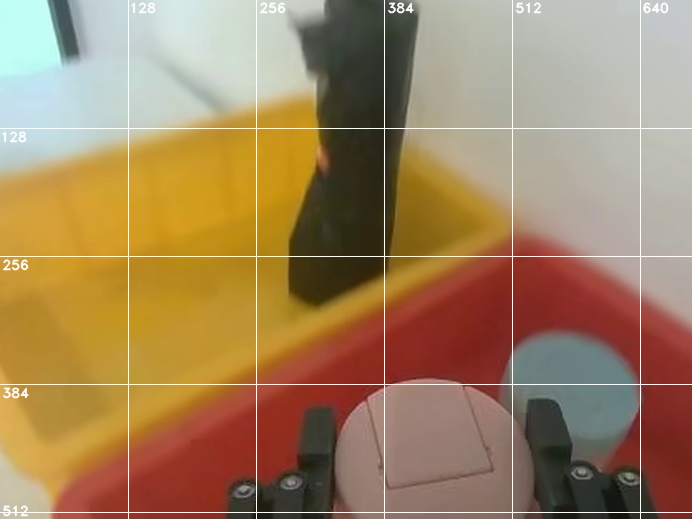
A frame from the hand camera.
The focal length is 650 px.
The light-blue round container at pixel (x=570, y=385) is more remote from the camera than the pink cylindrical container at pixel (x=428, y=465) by 7.4 centimeters.
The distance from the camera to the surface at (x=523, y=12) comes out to 29.4 centimeters.
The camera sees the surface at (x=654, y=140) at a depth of 26.4 centimeters.
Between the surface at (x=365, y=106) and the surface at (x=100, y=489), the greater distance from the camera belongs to the surface at (x=365, y=106).
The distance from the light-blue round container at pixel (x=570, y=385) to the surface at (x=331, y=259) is 15.1 centimeters.
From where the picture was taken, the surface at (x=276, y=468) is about 26.1 centimeters away.
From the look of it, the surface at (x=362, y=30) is 27.2 centimeters from the camera.
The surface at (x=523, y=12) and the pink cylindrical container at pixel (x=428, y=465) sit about 22.3 centimeters from each other.
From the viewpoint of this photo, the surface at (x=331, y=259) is 34.0 centimeters away.
